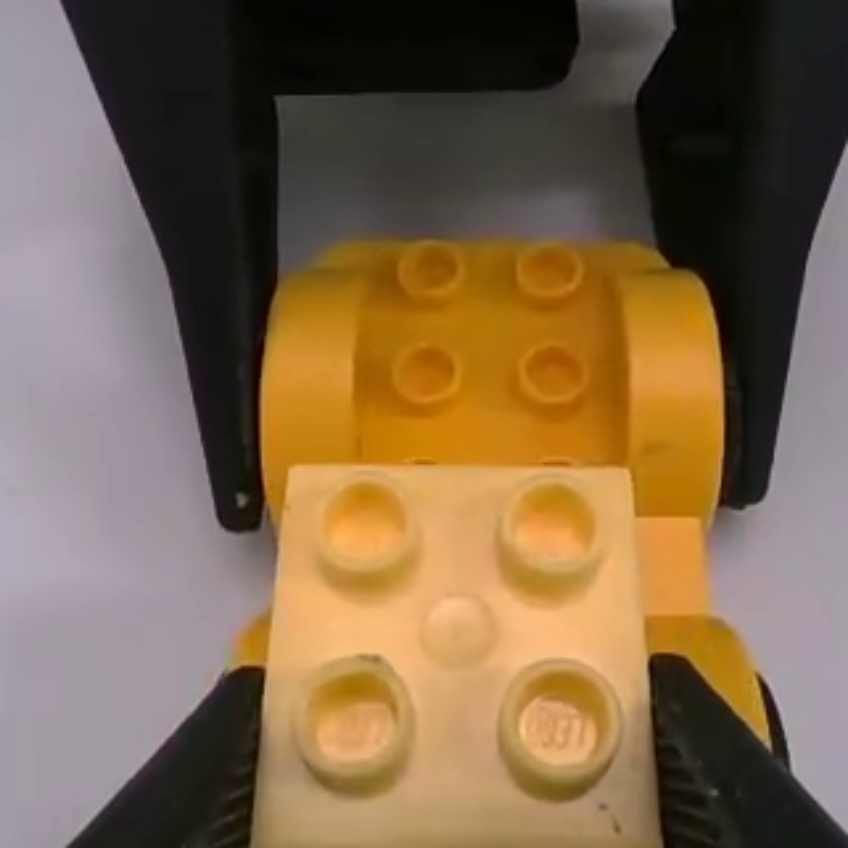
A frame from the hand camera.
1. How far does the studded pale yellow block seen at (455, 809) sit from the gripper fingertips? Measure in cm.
1.3 centimeters.
